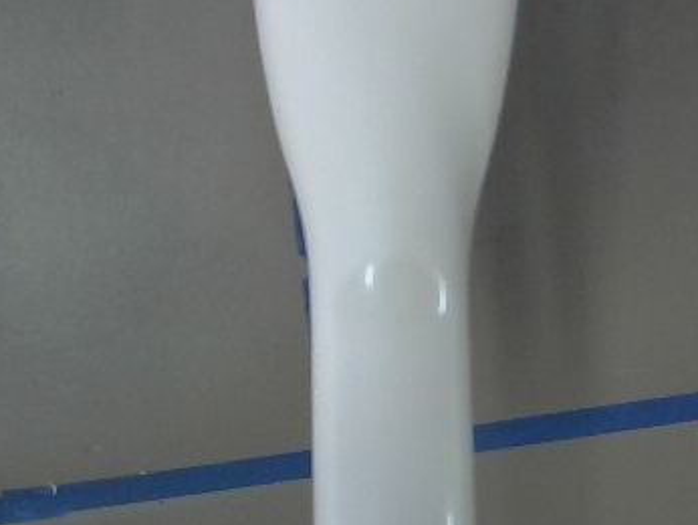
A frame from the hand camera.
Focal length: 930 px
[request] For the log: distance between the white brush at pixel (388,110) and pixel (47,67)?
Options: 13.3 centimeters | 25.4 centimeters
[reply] 13.3 centimeters
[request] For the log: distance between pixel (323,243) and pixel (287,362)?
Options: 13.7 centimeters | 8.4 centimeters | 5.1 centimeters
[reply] 13.7 centimeters
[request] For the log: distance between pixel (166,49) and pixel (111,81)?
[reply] 1.6 centimeters
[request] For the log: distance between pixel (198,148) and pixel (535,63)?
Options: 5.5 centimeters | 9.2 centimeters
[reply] 9.2 centimeters
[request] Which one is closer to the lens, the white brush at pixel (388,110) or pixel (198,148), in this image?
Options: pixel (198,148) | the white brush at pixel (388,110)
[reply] the white brush at pixel (388,110)
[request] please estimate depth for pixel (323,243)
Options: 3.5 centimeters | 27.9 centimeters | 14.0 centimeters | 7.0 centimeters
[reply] 14.0 centimeters
